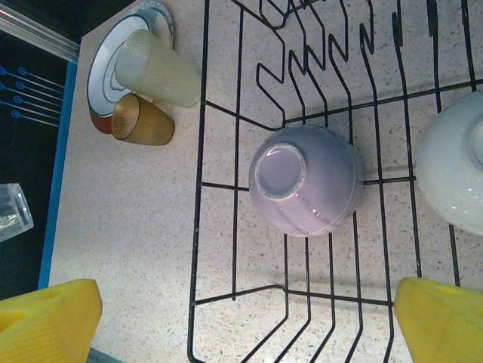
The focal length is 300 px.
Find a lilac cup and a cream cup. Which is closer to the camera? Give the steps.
Lilac cup: at (306, 177), depth ≈ 24.7 cm
Cream cup: at (453, 167), depth ≈ 19.6 cm
Depths: 19.6 < 24.7
Closer to the camera: cream cup
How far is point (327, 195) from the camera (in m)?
0.25
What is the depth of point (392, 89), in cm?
30.4
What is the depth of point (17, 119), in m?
0.70
